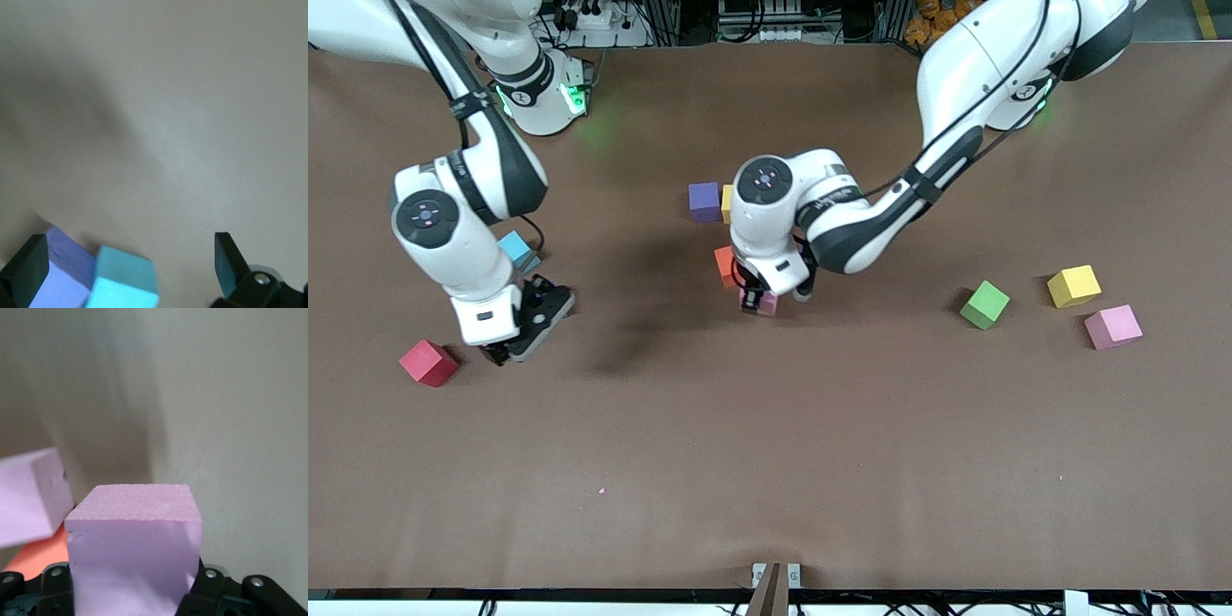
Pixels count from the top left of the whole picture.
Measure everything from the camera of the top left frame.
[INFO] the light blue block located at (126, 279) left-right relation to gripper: Left
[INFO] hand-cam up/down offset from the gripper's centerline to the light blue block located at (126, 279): Down: 9.4cm
